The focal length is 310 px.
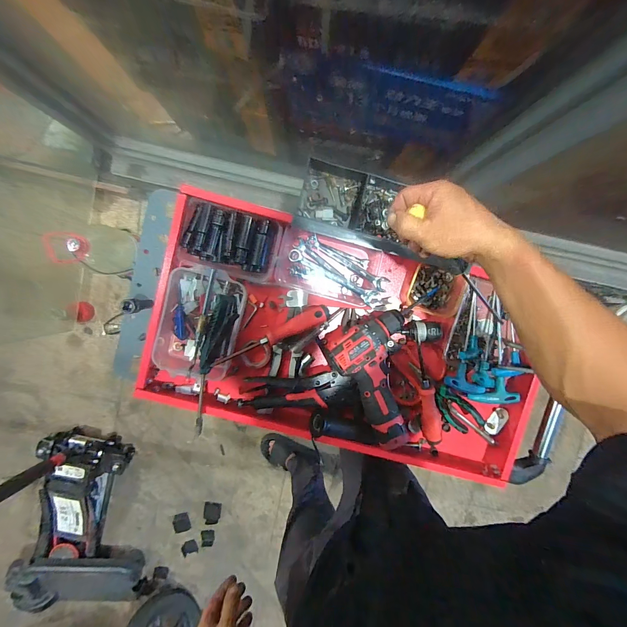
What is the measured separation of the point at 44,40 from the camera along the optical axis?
671 millimetres

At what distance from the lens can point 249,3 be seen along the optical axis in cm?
39.6

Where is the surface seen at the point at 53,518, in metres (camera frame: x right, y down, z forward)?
(-0.925, 0.727, 1.086)

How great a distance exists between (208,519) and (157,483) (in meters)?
0.26

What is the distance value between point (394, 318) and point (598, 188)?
4.171 ft

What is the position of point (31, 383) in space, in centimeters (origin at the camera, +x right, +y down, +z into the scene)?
(-111.9, 27.6, 121.1)

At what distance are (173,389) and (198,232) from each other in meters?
0.28

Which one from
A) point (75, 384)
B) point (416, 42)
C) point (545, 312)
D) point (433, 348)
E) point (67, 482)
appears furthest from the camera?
point (75, 384)

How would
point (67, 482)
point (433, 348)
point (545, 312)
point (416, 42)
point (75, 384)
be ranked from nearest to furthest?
point (545, 312) → point (416, 42) → point (433, 348) → point (67, 482) → point (75, 384)

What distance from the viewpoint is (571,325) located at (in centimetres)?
27.6

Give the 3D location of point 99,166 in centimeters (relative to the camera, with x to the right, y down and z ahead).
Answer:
(-75.6, -51.8, 107.9)

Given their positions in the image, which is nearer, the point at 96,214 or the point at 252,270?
the point at 252,270

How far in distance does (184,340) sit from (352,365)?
0.30 m

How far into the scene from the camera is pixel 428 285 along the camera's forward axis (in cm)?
54.0

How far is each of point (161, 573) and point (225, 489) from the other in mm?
411

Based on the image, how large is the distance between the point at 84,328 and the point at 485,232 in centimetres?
135.7

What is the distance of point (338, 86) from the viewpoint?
0.54m

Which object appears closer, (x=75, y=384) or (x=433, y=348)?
(x=433, y=348)

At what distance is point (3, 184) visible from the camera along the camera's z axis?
119.3 cm

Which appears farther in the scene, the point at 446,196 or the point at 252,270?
the point at 252,270

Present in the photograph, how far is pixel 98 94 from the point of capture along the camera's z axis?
0.81 meters

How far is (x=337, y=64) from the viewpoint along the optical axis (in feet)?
1.62

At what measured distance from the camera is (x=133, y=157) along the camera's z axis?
98.7 cm
